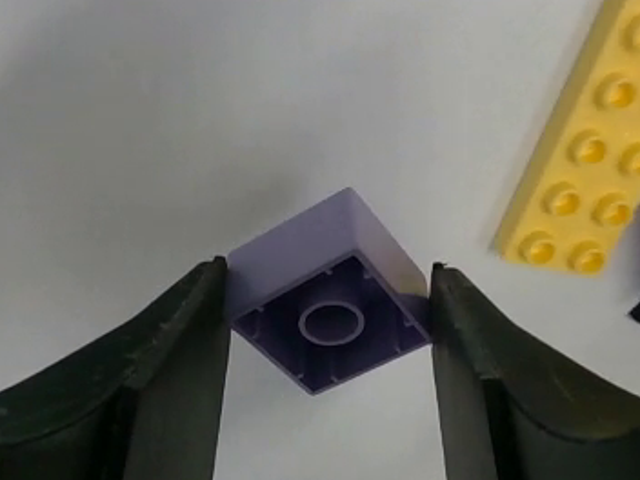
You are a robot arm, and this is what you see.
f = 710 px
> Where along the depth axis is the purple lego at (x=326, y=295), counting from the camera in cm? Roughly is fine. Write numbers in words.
Fifteen centimetres
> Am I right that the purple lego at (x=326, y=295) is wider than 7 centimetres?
No
